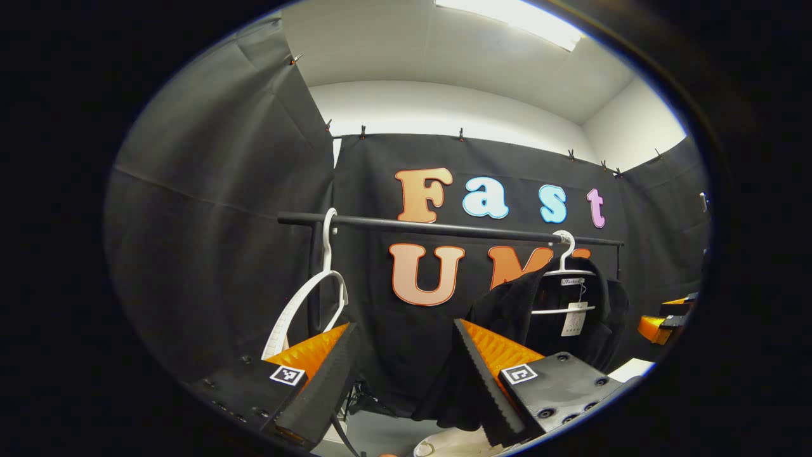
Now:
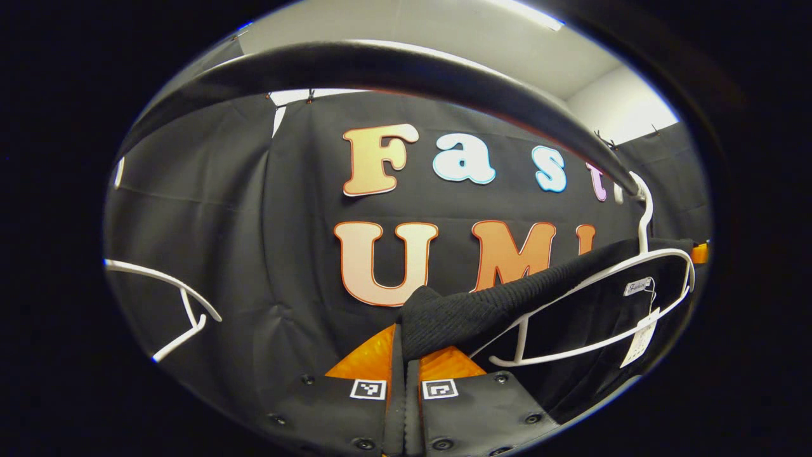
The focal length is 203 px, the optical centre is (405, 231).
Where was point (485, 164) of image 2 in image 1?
[501, 202]
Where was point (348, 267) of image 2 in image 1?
[398, 276]
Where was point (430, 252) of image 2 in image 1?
[458, 267]
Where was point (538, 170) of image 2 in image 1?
[542, 206]
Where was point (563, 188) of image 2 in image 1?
[562, 219]
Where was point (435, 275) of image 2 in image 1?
[460, 284]
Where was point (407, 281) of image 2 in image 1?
[440, 287]
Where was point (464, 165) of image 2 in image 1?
[485, 204]
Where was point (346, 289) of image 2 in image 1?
[395, 293]
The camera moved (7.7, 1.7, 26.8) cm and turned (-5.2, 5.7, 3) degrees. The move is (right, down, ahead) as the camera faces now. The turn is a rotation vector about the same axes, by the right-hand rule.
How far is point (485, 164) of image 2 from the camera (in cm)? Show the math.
Same point in image 1: (501, 202)
Lens distortion: too large to triangulate
Estimated depth ≈ 68.7 cm
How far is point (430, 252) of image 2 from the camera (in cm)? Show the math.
Same point in image 1: (458, 267)
Lens distortion: small
With the camera's turn undone = (458, 267) rotated by (5.2, -5.7, -3) degrees = (438, 245)
Shift in x = 438 - 430 = 8 px, too small to triangulate
Estimated depth ≈ 64.0 cm
